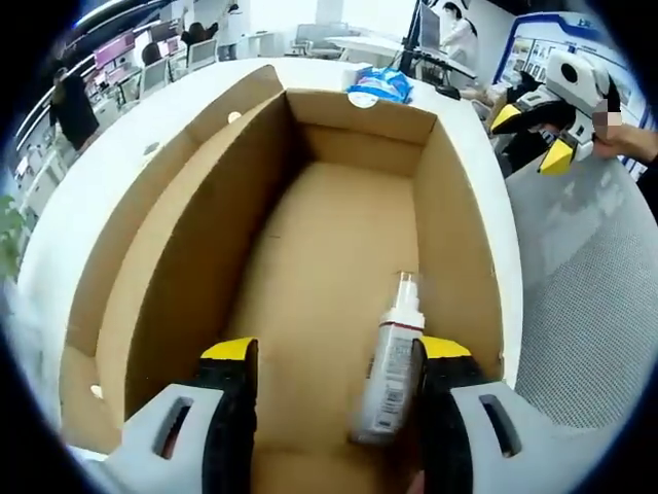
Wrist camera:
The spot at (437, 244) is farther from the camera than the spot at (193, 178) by 37 millimeters.
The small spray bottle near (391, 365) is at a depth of 114 millimeters.
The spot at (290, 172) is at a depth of 227 millimeters.
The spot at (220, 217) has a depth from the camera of 127 millimeters.
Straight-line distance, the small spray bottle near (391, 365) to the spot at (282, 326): 81 millimeters.
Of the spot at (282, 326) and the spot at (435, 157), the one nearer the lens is the spot at (282, 326).
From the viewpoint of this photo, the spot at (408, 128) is 183 millimeters away.
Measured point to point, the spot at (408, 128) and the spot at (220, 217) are 185 millimeters apart.
